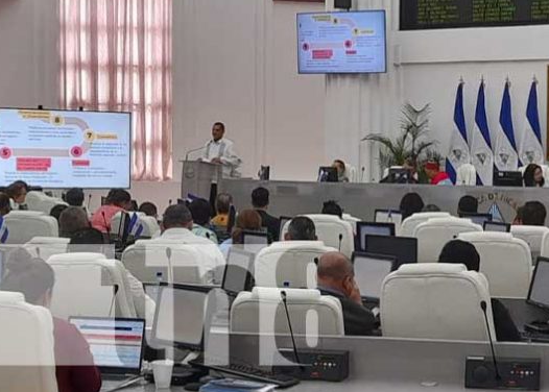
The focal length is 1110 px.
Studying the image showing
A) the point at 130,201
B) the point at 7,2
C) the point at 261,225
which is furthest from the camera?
the point at 7,2

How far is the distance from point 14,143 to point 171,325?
10571 millimetres

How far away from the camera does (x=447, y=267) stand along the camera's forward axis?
4.93 m

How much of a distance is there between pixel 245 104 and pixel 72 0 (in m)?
3.45

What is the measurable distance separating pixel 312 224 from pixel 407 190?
17.6 feet

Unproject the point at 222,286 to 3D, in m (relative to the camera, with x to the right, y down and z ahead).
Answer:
(-0.31, 0.55, 6.80)

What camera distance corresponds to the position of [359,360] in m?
4.47

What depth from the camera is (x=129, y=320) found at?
14.9ft

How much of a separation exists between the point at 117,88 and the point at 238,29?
2.29 metres

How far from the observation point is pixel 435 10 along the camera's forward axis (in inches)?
650

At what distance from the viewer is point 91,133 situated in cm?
1526

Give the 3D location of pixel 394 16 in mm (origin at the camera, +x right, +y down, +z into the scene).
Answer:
(1806, -2722, 16803)

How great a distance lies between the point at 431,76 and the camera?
17.1 m

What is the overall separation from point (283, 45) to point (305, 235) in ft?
37.5

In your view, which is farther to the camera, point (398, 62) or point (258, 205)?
point (398, 62)

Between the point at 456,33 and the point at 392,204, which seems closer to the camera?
the point at 392,204

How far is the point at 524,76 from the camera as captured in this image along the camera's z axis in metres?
16.5

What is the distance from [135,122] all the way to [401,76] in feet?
15.7

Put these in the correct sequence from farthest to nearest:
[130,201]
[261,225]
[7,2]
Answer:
[7,2]
[130,201]
[261,225]

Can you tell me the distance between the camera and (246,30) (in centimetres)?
1902

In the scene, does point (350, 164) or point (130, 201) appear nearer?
point (130, 201)

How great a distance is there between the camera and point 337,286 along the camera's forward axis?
560 centimetres

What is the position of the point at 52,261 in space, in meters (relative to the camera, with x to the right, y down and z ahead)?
(-1.19, 0.35, 6.04)
